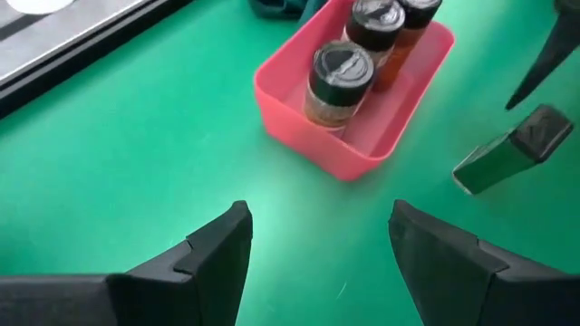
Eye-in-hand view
**Is the robot hand farther right than the pink tray located at x=347, y=157? Yes or no?**
No.

**Do the jaws appear to the left of the spice jar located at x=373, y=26? Yes or no?**
Yes.

**Which 3D move takes the spice jar located at x=373, y=26 to the small spice container located at x=341, y=73, stated as camera left/right, up/down and forward/back distances?**
Left 2.9 cm, down 4.4 cm, back 2.4 cm.

**With respect to the picture, does the small spice container located at x=341, y=73 head down or up to reach the pink tray located at x=347, y=157?**
Down.

